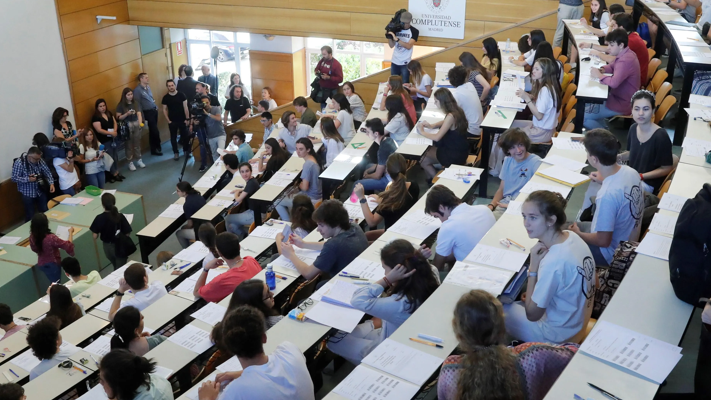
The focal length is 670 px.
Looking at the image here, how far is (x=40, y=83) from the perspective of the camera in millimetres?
11131

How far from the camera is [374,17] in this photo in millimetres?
11681

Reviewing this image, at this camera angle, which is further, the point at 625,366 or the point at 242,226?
the point at 242,226

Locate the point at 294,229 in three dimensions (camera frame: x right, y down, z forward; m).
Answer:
(-0.54, 0.26, 5.98)

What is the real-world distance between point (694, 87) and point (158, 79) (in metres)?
10.9

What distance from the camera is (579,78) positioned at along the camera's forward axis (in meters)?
7.15

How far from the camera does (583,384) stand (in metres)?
2.75

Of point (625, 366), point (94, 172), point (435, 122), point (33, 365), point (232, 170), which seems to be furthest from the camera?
point (94, 172)

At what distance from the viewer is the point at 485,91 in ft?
27.2

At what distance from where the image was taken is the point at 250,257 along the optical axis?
17.4 feet

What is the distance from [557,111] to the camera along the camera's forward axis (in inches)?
267

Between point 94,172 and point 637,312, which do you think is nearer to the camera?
point 637,312

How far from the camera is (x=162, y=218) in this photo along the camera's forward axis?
8471mm

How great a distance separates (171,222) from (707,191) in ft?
21.5

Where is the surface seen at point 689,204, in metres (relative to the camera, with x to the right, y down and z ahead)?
(1.56, 0.02, 3.10)

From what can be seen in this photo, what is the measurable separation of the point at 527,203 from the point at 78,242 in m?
6.58

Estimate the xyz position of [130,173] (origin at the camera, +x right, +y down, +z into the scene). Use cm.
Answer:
(-418, -48, 1265)

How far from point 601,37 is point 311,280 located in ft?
17.8

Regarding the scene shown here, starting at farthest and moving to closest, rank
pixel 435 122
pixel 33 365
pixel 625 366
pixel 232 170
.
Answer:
pixel 232 170, pixel 435 122, pixel 33 365, pixel 625 366

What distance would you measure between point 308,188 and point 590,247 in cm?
415

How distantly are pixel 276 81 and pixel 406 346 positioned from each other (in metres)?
13.1

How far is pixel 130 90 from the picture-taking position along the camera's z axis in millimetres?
12605
